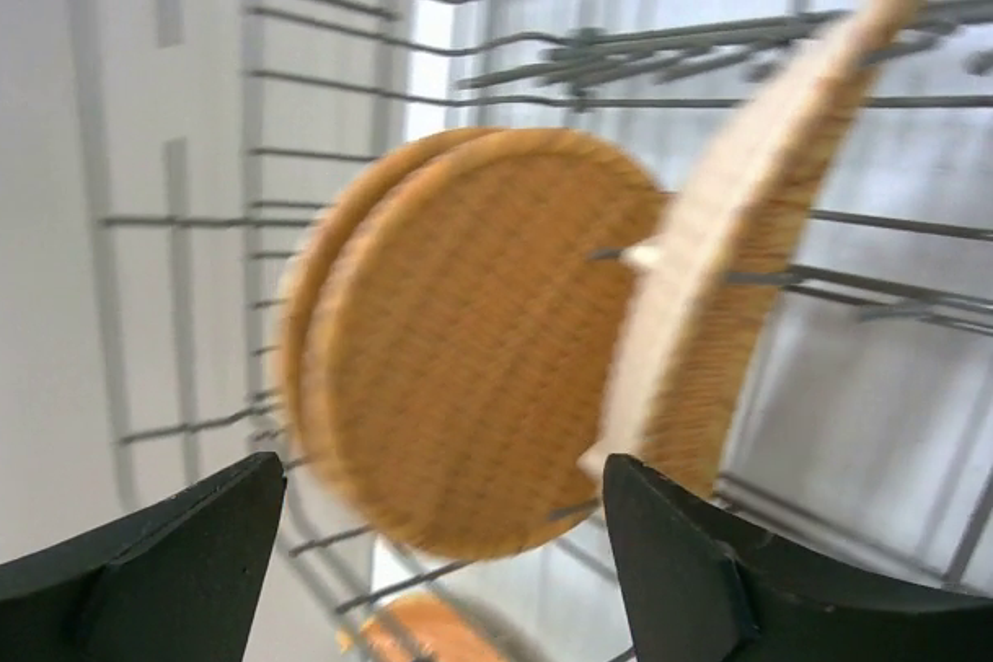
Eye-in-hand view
I need the approach-axis distance from the fingertips to the rack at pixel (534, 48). Answer in cm. Reply in plain English.

Roughly 32.1cm ahead of the tips.

Operator question: is the rack to the gripper's left in this view?

No

